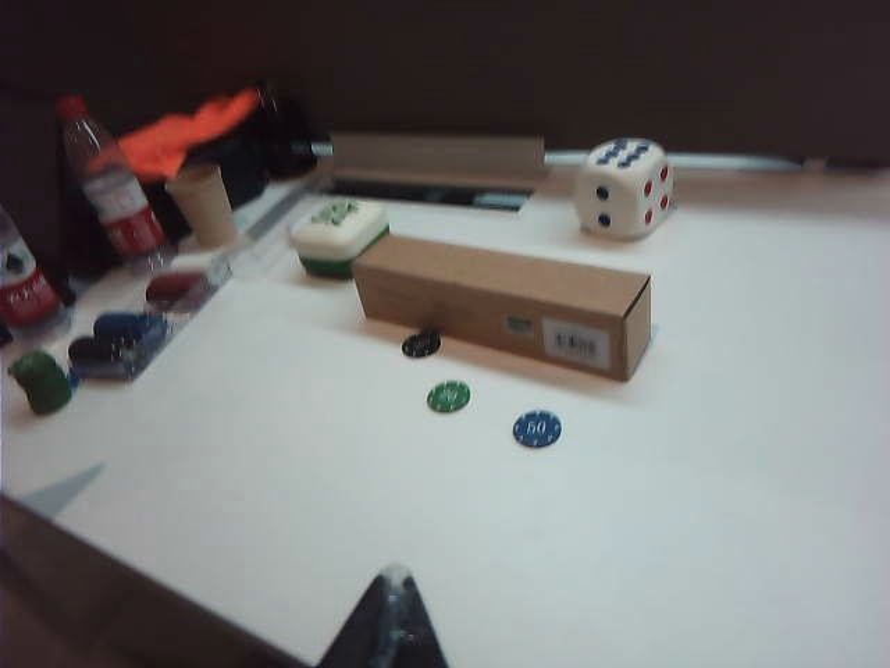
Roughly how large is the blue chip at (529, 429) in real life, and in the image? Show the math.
Physical size ≈ 3.8 cm
Opposite edges: (513, 429), (561, 429)
Apparent size = 561 - 513 = 48 px
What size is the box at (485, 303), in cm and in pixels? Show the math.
Physical size ≈ 29.5 cm
Opposite edges: (356, 284), (650, 329)
Apparent size = √((650 - 356)² + (329 - 284)²) = 297 px
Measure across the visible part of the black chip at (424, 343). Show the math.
Physical size ≈ 3.7 cm
Opposite edges: (403, 343), (440, 343)
Apparent size = 440 - 403 = 37 px
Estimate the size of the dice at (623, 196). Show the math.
Physical size ≈ 11.1 cm
Opposite edges: (623, 139), (623, 238)
Apparent size = 238 - 139 = 99 px
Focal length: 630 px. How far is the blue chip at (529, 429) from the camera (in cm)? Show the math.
Depth = focal length × physical size / apparent size = 630 × 3.8 / 48 = 49.9 cm
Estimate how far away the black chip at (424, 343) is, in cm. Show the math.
Depth = focal length × physical size / apparent size = 630 × 3.7 / 37 = 63.0 cm
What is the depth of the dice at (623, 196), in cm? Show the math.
Depth = focal length × physical size / apparent size = 630 × 11.1 / 99 = 70.6 cm
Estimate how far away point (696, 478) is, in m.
0.444
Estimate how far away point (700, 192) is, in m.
0.756
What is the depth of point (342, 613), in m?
0.413
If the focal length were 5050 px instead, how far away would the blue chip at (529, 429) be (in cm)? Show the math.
Depth = focal length × physical size / apparent size = 5050 × 3.8 / 48 = 399.8 cm
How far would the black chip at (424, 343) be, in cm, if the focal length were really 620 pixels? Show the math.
Depth = focal length × physical size / apparent size = 620 × 3.7 / 37 = 62.0 cm
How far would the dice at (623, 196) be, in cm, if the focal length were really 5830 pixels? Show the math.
Depth = focal length × physical size / apparent size = 5830 × 11.1 / 99 = 653.7 cm
